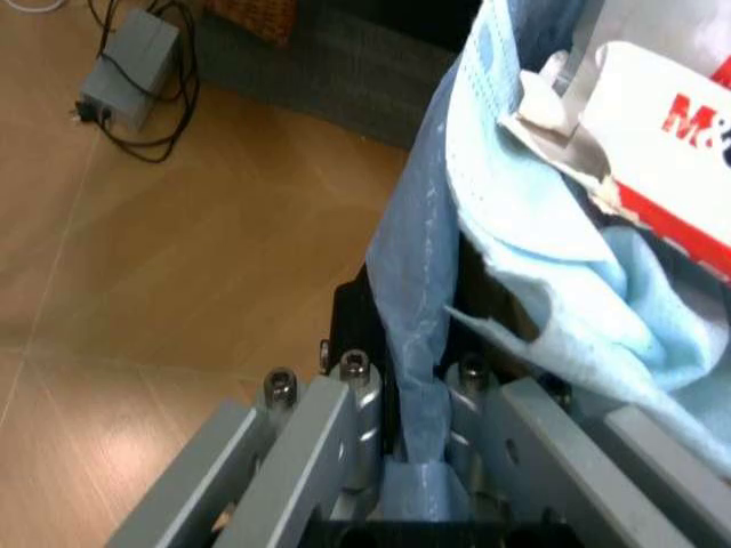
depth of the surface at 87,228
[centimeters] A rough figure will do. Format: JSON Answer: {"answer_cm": 83}
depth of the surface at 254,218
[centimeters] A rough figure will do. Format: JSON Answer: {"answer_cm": 96}
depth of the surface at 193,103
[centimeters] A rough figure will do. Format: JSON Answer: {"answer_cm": 101}
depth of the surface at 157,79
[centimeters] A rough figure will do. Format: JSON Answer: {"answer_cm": 95}
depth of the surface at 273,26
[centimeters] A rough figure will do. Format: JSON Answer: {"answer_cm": 95}
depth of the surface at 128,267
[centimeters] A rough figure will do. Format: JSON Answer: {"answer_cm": 83}
